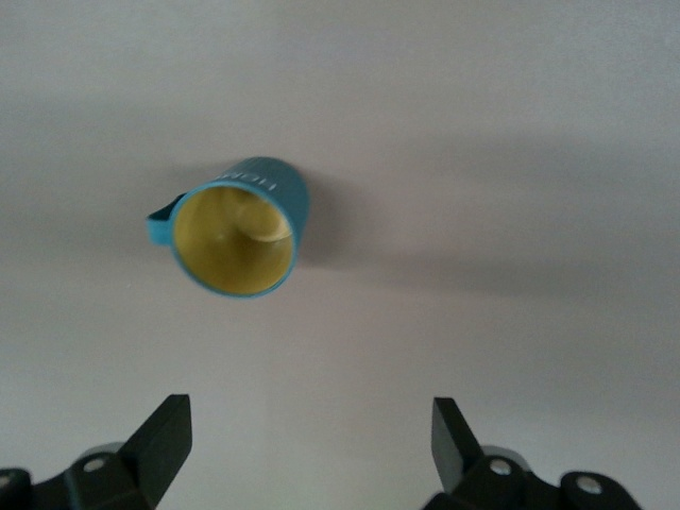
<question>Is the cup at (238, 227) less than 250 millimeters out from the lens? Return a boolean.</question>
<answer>false</answer>
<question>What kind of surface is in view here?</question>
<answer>It is a plain, smooth, pale grey surface with soft shadows on it.</answer>
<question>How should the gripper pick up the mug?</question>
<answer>Close the jaws gently around its outer sides or grip its handle, keeping it steady in case there is anything inside.</answer>
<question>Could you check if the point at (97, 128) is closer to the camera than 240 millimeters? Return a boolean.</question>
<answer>false</answer>
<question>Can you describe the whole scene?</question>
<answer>A blue mug with a yellow inside sits on a plain pale surface, with its handle pointing to the left. Two black gripper fingers reach in from the bottom of the picture, open and not holding anything. Soft shadows stretch out from the mug, mostly to the right.</answer>
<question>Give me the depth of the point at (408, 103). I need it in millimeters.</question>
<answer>313</answer>
